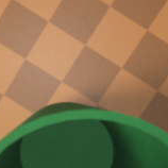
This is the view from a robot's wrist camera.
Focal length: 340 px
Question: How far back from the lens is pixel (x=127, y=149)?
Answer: 7.0 inches

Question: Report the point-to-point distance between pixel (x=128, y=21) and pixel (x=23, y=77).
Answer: 2.6 inches

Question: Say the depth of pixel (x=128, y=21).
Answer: 7.9 inches

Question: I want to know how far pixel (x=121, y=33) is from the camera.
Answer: 7.9 inches

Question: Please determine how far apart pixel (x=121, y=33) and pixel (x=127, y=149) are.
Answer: 2.6 inches

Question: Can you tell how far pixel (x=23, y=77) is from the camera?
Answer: 7.7 inches

